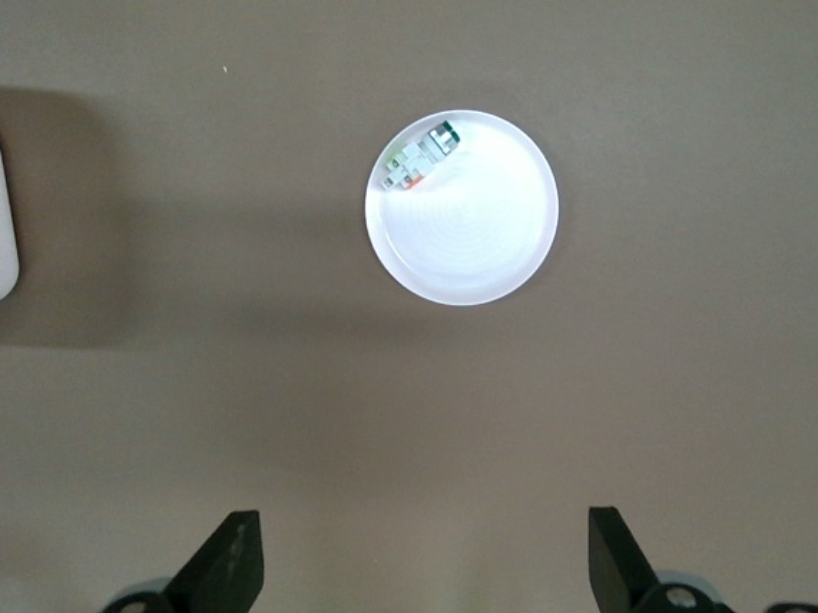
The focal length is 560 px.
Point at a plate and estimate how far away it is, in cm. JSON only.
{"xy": [463, 237], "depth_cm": 55.1}
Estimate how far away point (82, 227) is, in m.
0.554
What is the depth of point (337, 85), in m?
0.517
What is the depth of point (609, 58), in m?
0.509
